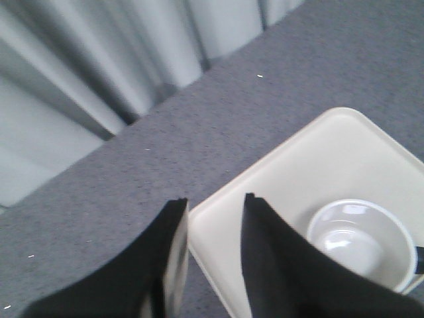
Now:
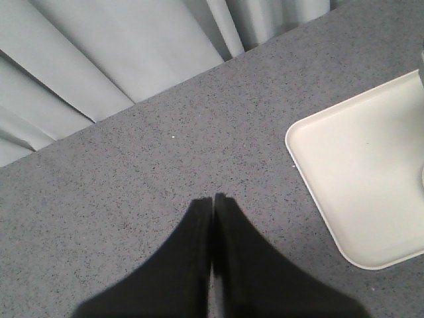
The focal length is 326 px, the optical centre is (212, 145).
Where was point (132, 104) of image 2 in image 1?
[5, 210]
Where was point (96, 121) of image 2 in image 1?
out of view
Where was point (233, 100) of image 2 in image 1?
[122, 189]
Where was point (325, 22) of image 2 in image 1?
[204, 88]
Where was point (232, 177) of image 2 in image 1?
hidden
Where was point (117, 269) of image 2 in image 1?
out of view
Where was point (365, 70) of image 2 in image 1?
[249, 140]
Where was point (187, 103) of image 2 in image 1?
[70, 199]
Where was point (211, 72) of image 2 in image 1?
[92, 157]
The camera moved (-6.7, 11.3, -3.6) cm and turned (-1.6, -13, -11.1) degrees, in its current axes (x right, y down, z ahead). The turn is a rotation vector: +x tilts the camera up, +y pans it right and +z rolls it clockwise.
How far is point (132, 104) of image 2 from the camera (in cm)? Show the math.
Same point in image 1: (5, 210)
Lens distortion: small
With the camera's turn undone = (5, 210) rotated by (1.6, 13, 11.1) degrees = (91, 164)
Disparity in y = 164 - 104 = 60 px
Pixels from centre = 164 - 145 = 19 px
Depth = (focal length * move down - pixels from centre * move ahead) / disparity = (326 * 11.3 - 19 * (-3.6)) / 60 = (3683.8 - (-68.4)) / 60 = 3752.2 / 60 = 62.5 cm
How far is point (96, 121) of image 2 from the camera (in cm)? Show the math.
Same point in image 1: out of view, so can't triangulate
Depth ≈ 63.7 cm
